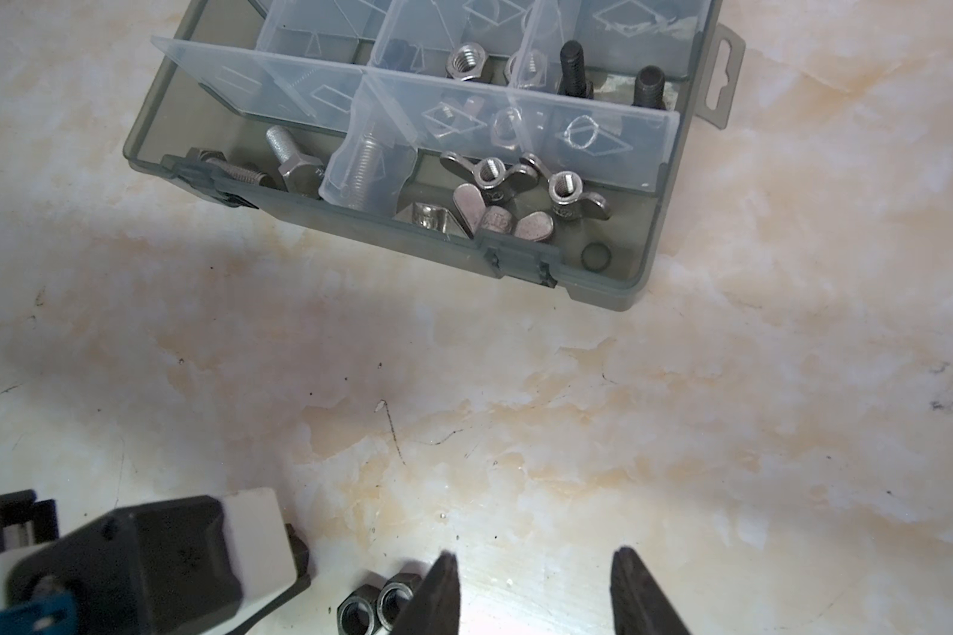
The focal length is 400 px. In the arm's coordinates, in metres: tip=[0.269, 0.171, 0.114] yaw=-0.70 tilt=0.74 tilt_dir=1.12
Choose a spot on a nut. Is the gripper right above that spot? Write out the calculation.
Nut: pixel (468, 58)
Where the gripper would land: (579, 511)
Error right in the image ≈ -0.057 m
Error up in the image ≈ 0.238 m
Image right, in the arm's axes = (cos(yaw), sin(yaw)) = (cos(-0.70), sin(-0.70)) = (0.765, -0.644)
Image up, in the arm's axes = (-sin(yaw), cos(yaw)) = (0.644, 0.765)
Move = error right · image right + error up · image up = -0.057 · (0.765, -0.644) + 0.238 · (0.644, 0.765) = (0.110, 0.219) m
Target = tip + move = (0.269, 0.171) + (0.110, 0.219) = (0.379, 0.390) m
Length of the move = √(0.110² + 0.219²) = 0.245 m
Lined up (within 0.02 m)? 0.245 ≥ 0.02, so no
